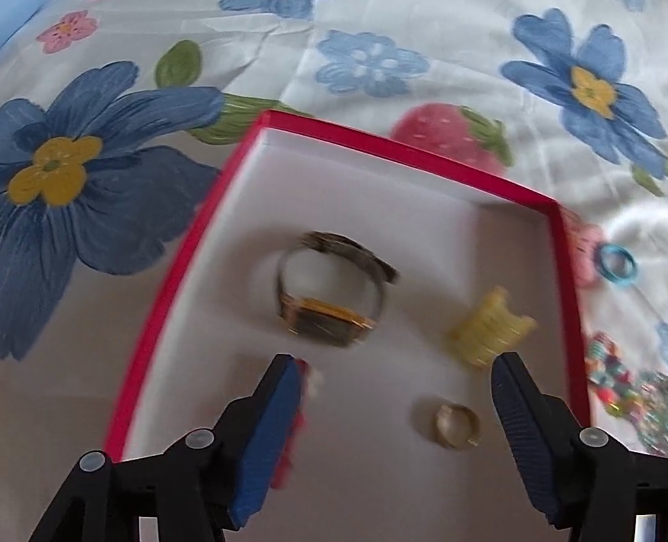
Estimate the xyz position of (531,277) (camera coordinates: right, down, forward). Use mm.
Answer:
(128, 5, 235)

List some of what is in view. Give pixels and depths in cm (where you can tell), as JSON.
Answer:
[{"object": "gold ring", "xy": [456, 424]}, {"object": "watch", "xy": [335, 286], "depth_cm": 21.0}]

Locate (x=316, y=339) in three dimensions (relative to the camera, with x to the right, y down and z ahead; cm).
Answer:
(-0.9, 3.4, 19.3)

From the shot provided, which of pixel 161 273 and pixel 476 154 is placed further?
pixel 476 154

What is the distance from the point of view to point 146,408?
0.513 ft

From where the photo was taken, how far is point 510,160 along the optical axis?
317mm

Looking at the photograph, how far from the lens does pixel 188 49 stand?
0.33 m

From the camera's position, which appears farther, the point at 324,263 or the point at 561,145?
the point at 561,145

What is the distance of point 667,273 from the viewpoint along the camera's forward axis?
0.27 meters

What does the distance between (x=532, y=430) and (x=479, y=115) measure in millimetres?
340

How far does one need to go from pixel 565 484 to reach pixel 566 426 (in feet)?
0.05

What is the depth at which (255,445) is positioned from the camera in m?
0.08

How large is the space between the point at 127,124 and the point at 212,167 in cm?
9.6

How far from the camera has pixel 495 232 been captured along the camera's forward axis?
0.819 ft

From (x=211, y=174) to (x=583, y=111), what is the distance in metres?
0.44

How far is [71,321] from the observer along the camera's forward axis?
0.18 metres

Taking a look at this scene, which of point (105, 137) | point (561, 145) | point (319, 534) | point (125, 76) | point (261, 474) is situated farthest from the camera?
point (561, 145)

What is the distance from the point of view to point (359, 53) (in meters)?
0.36
